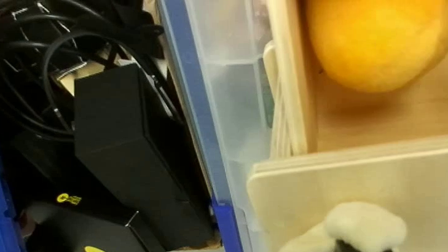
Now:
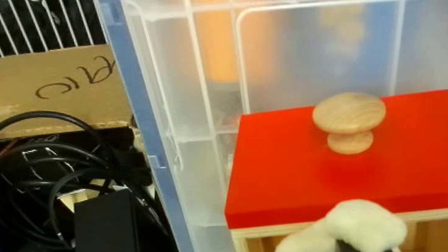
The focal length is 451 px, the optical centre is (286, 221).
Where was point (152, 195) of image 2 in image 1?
[164, 74]
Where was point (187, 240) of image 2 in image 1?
[202, 90]
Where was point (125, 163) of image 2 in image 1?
[130, 22]
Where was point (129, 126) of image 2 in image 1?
out of view
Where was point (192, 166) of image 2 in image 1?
out of view
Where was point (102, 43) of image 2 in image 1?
out of view
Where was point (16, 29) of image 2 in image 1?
out of view
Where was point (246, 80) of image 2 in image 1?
out of view
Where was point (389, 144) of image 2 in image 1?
out of view
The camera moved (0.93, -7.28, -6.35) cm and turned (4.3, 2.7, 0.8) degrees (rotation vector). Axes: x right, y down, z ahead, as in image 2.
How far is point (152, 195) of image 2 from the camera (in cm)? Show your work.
Same point in image 1: (164, 74)
Lens distortion: small
With the camera's turn undone = (164, 74) rotated by (-4.3, -2.7, -0.8) degrees = (142, 111)
Parallax in y = 111 - 195 = -84 px
Pixels from centre = 111 - 221 = -110 px
Depth = (focal length * move down - pixels from centre * move ahead) / parallax = (451 * (-7.28) - (-110) * (-6.35)) / (-84) = (-3283.28 - 698.5) / (-84) = -3981.78 / (-84) = 47.4 cm
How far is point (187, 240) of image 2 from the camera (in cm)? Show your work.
Same point in image 1: (202, 90)
Lens distortion: small
With the camera's turn undone = (202, 90) rotated by (-4.3, -2.7, -0.8) degrees = (180, 126)
Parallax in y = 126 - 240 = -114 px
Pixels from centre = 126 - 221 = -95 px
Depth = (focal length * move down - pixels from centre * move ahead) / parallax = (451 * (-7.28) - (-95) * (-6.35)) / (-114) = (-3283.28 - 603.25) / (-114) = -3886.53 / (-114) = 34.1 cm
